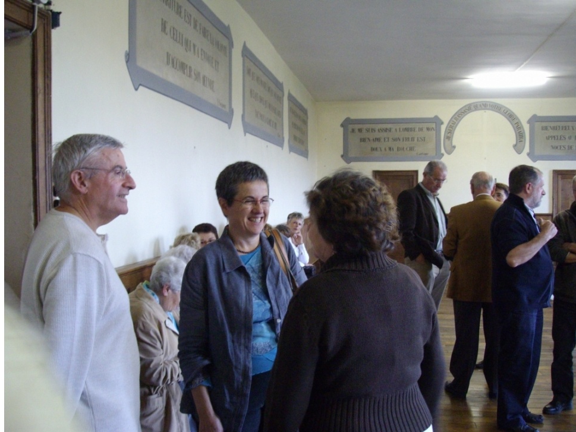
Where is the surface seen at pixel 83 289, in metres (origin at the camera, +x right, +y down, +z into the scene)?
(-0.46, 0.17, 1.18)

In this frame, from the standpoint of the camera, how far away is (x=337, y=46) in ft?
21.8

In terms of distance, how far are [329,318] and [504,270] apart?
2.23m

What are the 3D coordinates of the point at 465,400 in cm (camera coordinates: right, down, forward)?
(132, 138, 390)

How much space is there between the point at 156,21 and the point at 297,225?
3.56 meters

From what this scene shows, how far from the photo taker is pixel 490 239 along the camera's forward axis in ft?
11.5

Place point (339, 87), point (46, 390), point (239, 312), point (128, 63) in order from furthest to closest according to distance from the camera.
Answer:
point (339, 87) → point (128, 63) → point (239, 312) → point (46, 390)

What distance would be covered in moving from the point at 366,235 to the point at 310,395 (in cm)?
40

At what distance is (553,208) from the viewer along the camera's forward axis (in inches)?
411

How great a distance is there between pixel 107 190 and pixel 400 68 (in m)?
7.16

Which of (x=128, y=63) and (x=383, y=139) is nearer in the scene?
(x=128, y=63)

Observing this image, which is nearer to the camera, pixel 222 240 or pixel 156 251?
pixel 222 240

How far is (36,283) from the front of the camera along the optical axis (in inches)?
47.0

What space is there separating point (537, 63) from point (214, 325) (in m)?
7.71

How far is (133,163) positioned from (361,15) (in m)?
3.53

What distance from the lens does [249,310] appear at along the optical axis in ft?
5.50

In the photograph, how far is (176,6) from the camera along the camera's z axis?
3378 millimetres

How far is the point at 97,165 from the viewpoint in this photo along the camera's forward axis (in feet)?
4.60

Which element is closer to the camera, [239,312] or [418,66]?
[239,312]

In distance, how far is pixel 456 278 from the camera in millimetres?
3837

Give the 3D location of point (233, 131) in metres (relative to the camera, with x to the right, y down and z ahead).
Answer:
(-0.49, -0.78, 4.79)

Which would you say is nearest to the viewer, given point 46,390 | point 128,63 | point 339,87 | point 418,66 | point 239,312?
point 46,390

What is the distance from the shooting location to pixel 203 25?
12.8ft
